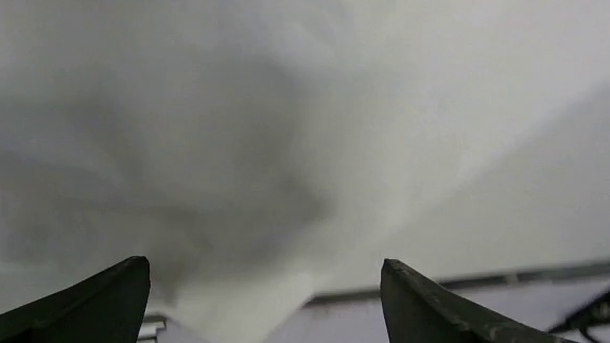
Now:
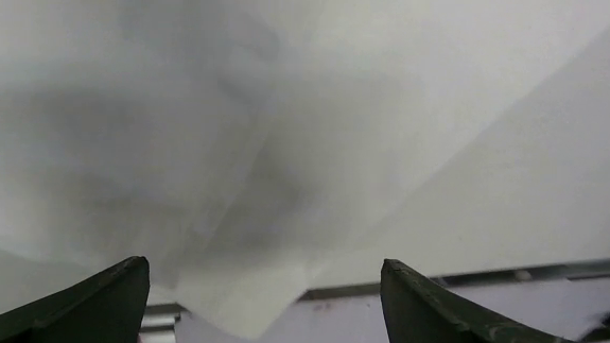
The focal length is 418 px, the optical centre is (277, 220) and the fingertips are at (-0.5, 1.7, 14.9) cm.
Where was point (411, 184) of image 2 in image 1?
[428, 198]
